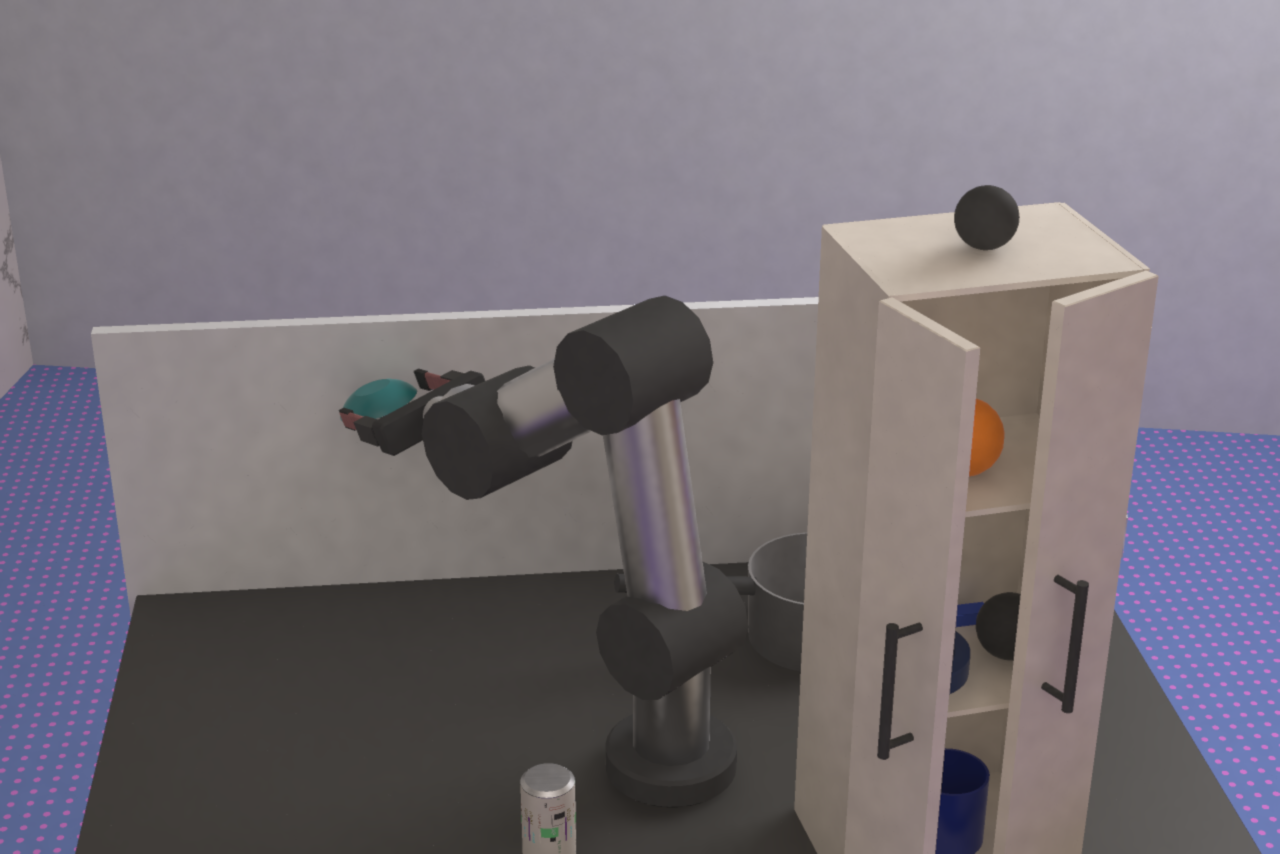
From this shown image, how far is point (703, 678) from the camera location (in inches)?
79.60

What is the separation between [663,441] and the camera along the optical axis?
75.40 inches

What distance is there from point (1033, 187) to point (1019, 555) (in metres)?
2.56

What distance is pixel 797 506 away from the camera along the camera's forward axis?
2466 millimetres

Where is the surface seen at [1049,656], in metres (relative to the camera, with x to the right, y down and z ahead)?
(0.375, 0.210, 1.762)

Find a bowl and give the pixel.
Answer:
(380, 397)

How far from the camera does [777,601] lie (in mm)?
2245

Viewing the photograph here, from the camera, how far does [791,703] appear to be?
7.270 ft

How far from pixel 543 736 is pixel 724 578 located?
0.30 meters

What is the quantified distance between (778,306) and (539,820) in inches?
29.65

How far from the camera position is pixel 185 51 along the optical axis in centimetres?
449.3

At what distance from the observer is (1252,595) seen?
394.8 cm

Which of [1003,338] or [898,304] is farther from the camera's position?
[1003,338]

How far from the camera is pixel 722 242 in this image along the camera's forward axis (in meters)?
4.54

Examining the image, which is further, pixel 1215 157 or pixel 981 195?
pixel 1215 157

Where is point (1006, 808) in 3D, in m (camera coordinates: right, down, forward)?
(0.347, 0.361, 1.821)

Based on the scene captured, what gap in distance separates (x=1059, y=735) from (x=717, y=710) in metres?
0.49
